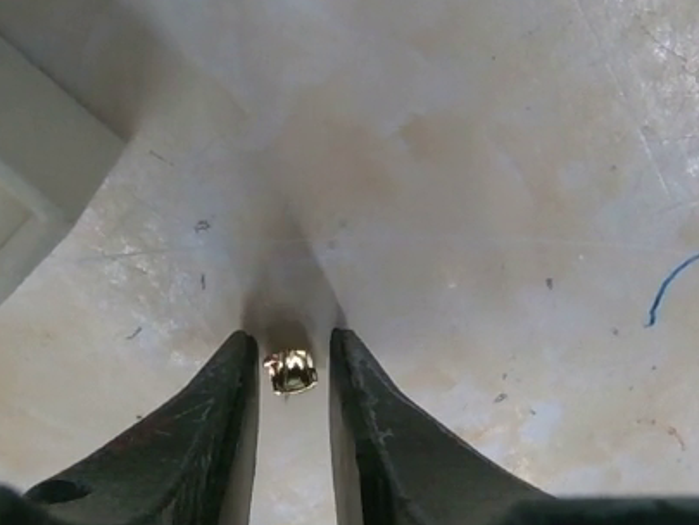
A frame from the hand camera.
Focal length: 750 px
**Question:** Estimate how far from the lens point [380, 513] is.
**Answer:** Its depth is about 74 mm.

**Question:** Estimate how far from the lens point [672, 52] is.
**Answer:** Its depth is about 122 mm.

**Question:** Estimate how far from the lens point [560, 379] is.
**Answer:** Its depth is about 156 mm.

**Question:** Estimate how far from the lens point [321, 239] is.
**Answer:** Its depth is about 139 mm.

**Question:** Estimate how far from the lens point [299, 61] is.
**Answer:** Its depth is about 122 mm.

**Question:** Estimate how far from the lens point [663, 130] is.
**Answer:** Its depth is about 128 mm.

